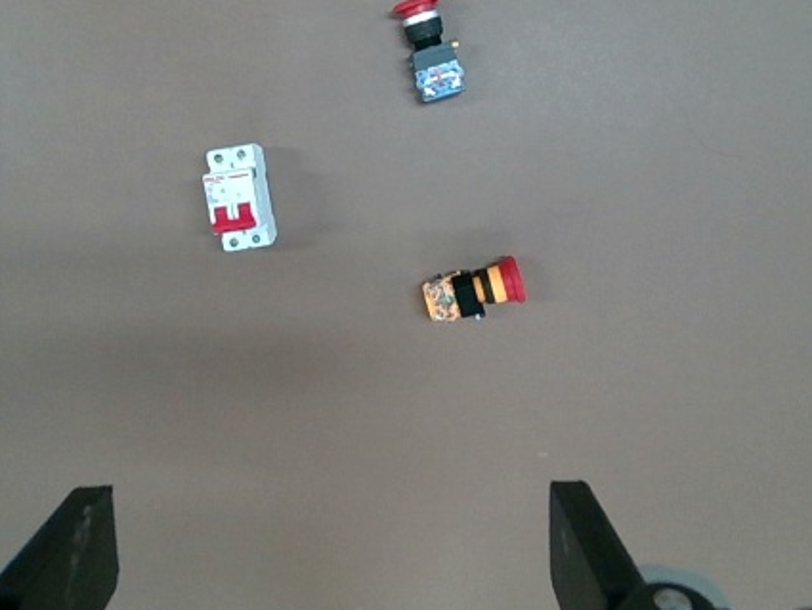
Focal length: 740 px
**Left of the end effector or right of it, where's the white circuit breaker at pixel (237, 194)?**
Left

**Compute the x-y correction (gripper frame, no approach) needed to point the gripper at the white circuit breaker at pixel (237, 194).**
Left by 3.5 in, up by 1.6 in

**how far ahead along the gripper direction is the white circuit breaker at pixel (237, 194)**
14.9 in

